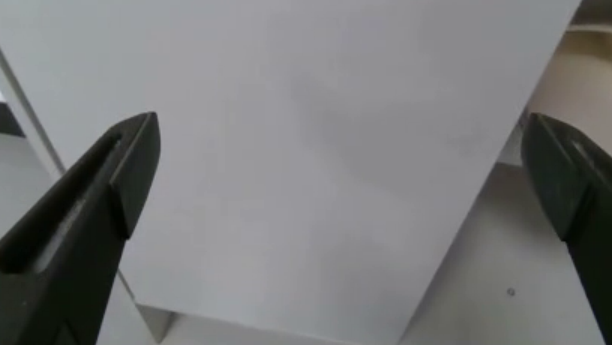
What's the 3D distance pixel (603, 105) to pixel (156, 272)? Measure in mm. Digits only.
378
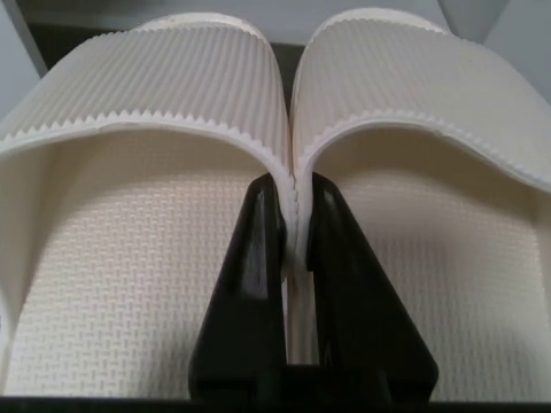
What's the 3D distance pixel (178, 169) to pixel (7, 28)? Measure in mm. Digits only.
100
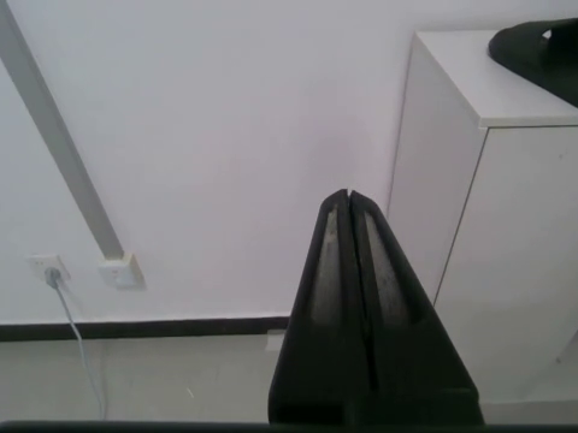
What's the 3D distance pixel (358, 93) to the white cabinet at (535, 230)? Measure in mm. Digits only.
290
